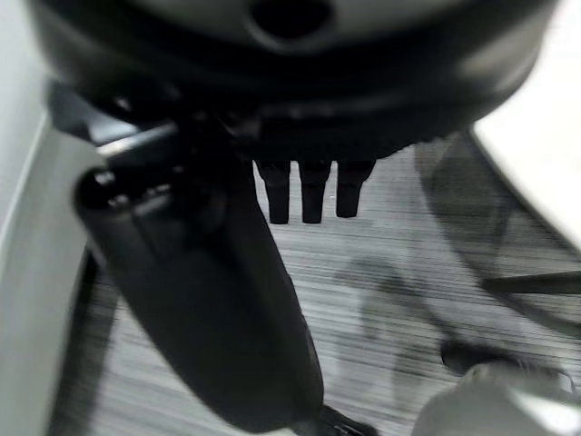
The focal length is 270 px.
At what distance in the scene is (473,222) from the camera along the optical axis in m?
0.569

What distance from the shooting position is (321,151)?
6.8 cm

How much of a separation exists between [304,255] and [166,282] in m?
0.590

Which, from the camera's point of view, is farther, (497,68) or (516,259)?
(516,259)

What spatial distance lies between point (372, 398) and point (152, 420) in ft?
1.725

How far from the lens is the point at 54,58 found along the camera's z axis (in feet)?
0.166

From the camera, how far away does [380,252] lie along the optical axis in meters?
0.600

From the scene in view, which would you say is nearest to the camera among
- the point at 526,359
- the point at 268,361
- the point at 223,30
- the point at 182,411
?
the point at 223,30

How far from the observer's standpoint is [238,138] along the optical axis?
6.0 centimetres

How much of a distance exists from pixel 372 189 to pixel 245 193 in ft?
2.034

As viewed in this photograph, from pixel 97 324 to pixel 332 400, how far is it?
2.176ft

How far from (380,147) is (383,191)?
23.85 inches

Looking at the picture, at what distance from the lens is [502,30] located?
0.050m

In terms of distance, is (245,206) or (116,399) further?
(116,399)

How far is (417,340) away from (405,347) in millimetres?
27

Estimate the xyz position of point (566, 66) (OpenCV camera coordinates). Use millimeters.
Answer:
(200, -116, 193)

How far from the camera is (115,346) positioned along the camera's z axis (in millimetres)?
734

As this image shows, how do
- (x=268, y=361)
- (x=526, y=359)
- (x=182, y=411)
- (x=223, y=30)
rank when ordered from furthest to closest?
1. (x=182, y=411)
2. (x=526, y=359)
3. (x=268, y=361)
4. (x=223, y=30)

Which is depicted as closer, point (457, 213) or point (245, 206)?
point (245, 206)

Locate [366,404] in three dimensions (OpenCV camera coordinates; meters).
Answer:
(0.151, 0.351, 0.543)

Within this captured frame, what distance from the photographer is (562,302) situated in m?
0.491

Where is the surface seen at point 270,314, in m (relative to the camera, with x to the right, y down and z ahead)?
(-0.005, 0.024, 0.075)

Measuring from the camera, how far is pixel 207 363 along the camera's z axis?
7.1 cm
